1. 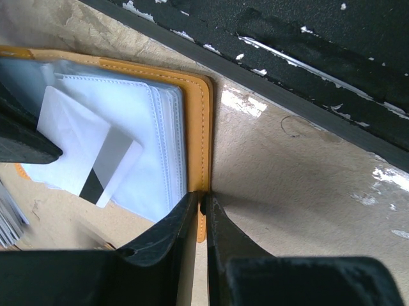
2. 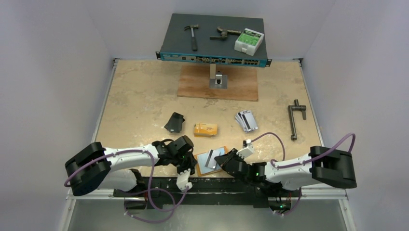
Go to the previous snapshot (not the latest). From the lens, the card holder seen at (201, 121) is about one hundred twenty-five millimetres away.
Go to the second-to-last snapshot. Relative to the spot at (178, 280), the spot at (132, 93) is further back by fifty-three millimetres.
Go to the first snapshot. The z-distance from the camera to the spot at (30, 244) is three hundred ninety millimetres.
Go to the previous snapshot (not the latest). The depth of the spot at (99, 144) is one hundred fifty-seven millimetres.
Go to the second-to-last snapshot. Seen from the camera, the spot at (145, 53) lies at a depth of one hundred twenty-eight millimetres.
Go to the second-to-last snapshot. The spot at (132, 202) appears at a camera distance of one hundred seventy-seven millimetres.
